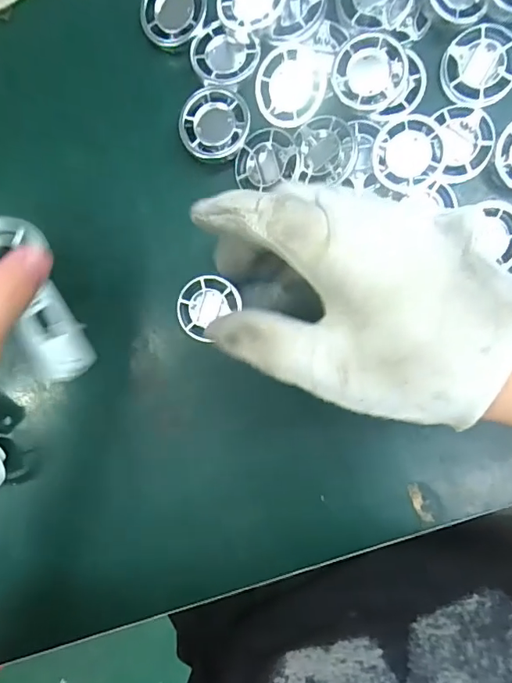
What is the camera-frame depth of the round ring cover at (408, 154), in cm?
27.4
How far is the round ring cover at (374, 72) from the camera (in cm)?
26.9
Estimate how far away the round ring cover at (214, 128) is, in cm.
28.7
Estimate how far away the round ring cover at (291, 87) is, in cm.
27.8
